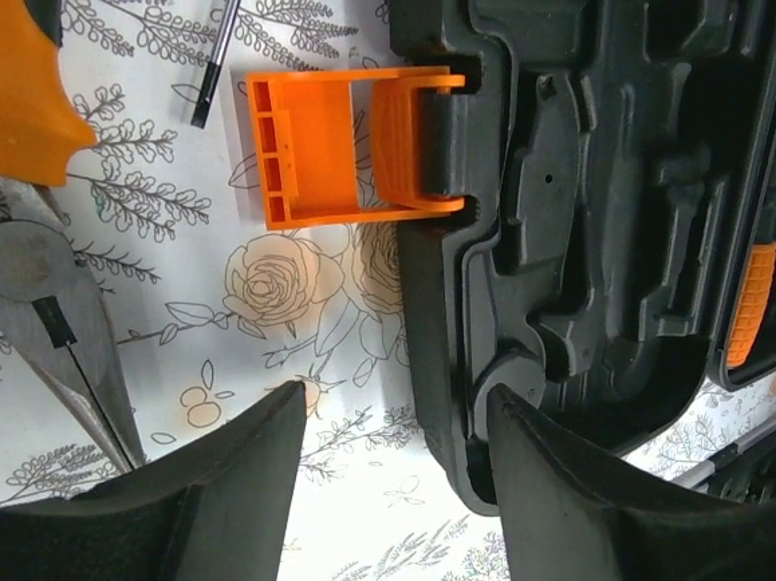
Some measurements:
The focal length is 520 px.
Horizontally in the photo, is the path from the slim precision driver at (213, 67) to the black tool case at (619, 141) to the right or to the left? right
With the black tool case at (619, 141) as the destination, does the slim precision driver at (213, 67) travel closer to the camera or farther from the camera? farther
